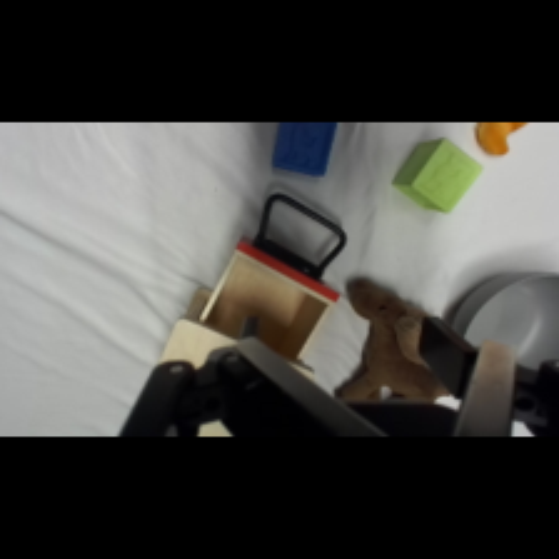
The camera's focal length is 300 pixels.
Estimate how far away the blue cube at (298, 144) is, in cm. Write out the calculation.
Actual size ~ 5.8 cm
Endpoints: (275, 140), (331, 151)
Size in the image = sqrt((331 - 275)**2 + (151 - 140)**2) = 57 px
Distance from the camera = focal length * actual size / size in the image = 300 * 5.8 / 57 = 30.5 cm
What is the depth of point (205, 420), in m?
0.103
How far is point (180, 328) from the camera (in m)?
0.329
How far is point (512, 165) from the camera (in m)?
0.368
